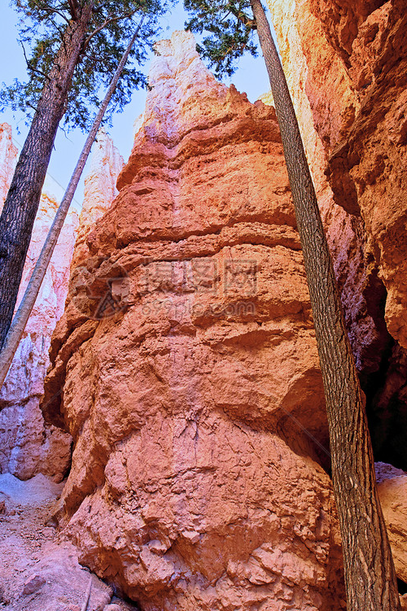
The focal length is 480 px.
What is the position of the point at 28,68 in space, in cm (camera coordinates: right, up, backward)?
(-309, 419, -819)

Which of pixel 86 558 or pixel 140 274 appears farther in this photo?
pixel 140 274

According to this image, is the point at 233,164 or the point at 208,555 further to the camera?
the point at 233,164

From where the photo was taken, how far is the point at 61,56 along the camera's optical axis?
875 cm

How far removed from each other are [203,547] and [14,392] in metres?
14.8

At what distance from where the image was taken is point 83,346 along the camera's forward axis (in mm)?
10491

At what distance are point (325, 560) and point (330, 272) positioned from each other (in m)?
3.85

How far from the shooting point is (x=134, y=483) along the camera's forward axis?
740 cm

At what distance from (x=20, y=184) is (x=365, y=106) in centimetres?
484

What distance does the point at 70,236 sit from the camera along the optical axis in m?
28.6

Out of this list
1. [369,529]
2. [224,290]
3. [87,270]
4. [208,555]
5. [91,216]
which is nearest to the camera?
[369,529]

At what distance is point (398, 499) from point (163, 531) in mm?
3265

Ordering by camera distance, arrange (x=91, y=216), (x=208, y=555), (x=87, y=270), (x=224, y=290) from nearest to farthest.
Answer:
(x=208, y=555)
(x=224, y=290)
(x=87, y=270)
(x=91, y=216)

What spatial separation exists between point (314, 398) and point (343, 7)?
5.44 meters

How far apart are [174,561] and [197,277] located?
4477 mm

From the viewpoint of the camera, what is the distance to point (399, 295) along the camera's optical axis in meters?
5.38

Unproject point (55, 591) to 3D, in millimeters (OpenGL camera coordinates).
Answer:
(-1958, -3760, -6361)

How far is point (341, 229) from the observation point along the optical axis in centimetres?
994

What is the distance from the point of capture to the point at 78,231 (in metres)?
20.4

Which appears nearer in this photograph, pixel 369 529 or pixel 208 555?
pixel 369 529

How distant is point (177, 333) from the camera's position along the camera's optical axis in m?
8.40

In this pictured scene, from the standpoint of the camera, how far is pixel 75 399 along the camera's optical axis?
9784 mm

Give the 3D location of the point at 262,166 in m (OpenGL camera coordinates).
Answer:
(1.15, 2.79, -9.70)
